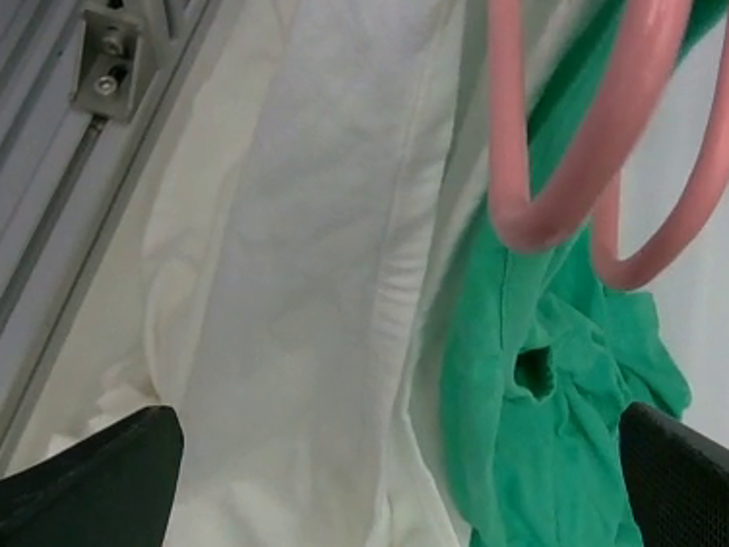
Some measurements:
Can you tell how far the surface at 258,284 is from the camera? Close to 0.185 m.
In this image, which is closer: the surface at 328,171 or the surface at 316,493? Looks like the surface at 328,171.
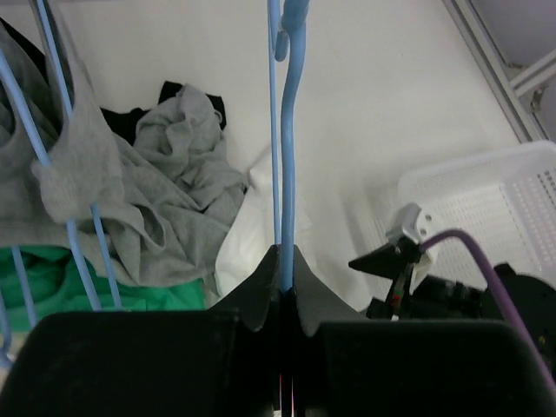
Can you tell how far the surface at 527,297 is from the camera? Close to 0.256 m.
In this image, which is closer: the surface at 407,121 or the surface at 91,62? Looks like the surface at 91,62.
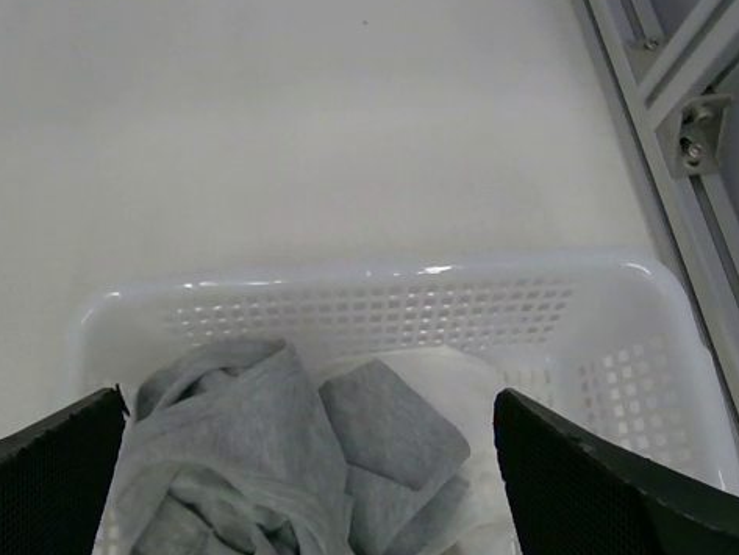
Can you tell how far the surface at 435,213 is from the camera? Close to 0.481 m.
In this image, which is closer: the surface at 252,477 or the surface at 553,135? Looks like the surface at 252,477.
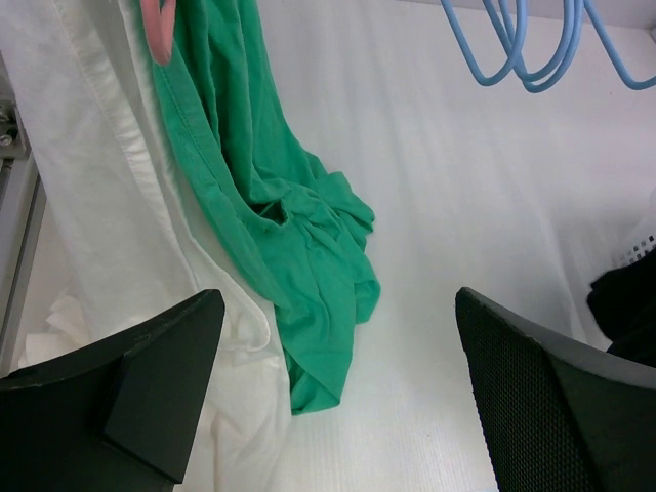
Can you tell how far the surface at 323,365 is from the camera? Close to 0.352 m.
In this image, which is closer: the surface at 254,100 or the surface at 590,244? Looks like the surface at 254,100.
